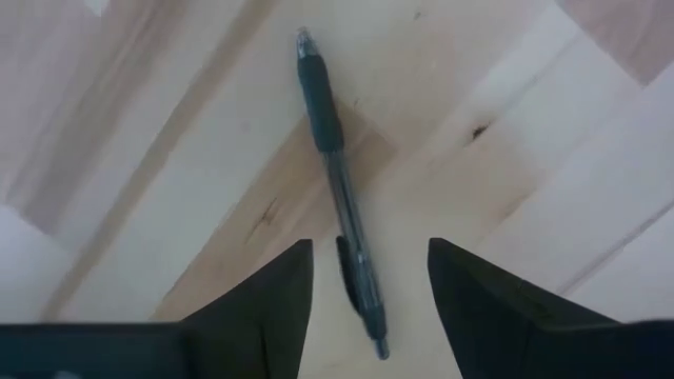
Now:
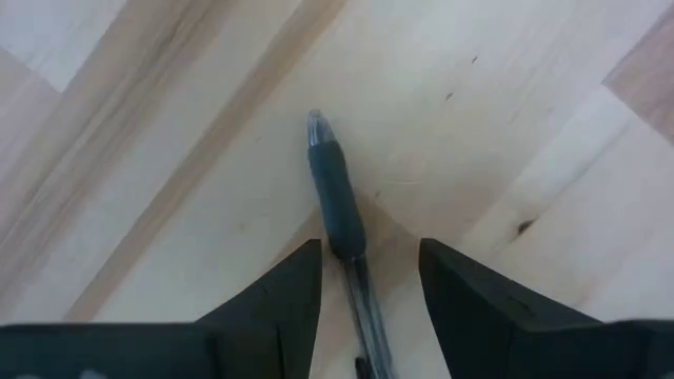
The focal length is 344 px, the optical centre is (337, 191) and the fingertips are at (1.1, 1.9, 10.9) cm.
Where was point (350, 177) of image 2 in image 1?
[332, 88]
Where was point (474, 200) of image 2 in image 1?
[437, 108]
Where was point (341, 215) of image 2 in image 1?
[324, 117]
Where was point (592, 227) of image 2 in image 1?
[537, 134]
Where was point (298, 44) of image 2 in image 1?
out of view
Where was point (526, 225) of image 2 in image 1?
[480, 131]
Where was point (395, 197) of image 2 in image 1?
[371, 105]
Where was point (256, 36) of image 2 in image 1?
out of view
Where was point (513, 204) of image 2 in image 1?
[470, 112]
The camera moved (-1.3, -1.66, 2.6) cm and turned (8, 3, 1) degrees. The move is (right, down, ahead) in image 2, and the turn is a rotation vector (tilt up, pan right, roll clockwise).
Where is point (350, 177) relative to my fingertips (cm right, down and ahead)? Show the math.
In image 1: (332, 88)
Lens distortion: small
Without the rotation = (332, 88) rotated by (-8, -3, -1) degrees = (313, 139)
Shift in y = 139 - 177 = -38 px
Pixels from centre = 139 - 191 = -52 px
Depth = (focal length * move down - pixels from centre * move ahead) / shift = (344 * (-1.66) - (-52) * 2.6) / (-38) = (-571.04 - (-135.2)) / (-38) = -435.84 / (-38) = 11.5 cm
Right of the camera = (x - centre x) * depth / focal length = (350 - 337) * 11.5 / 344 = 0.4 cm
Down from the camera = (y - centre y) * depth / focal length = (177 - 191) * 11.5 / 344 = -0.5 cm
From the fingertips = (right, down, depth) - fingertips = (0.4, -0.5, 11.5) - (1.1, 1.9, 10.9) = (-0.7, -2.4, 0.6) cm
Between the fingers? no
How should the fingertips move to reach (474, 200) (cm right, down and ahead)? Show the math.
In image 1: (437, 108)
Lens distortion: small
Without the rotation = (437, 108) rotated by (-8, -3, -1) degrees = (415, 157)
Shift in x = 415 - 474 = -59 px
Pixels from centre = 415 - 337 = 78 px
Depth = (focal length * move right - pixels from centre * move ahead) / shift = (344 * (-1.3) - 78 * 2.6) / (-59) = (-447.2 - 202.8) / (-59) = -650 / (-59) = 11.0 cm
Right of the camera = (x - centre x) * depth / focal length = (474 - 337) * 11.0 / 344 = 4.4 cm
Down from the camera = (y - centre y) * depth / focal length = (200 - 191) * 11.0 / 344 = 0.3 cm
From the fingertips = (right, down, depth) - fingertips = (4.4, 0.3, 11.0) - (1.1, 1.9, 10.9) = (3.3, -1.6, 0.1) cm
Between the fingers? maybe
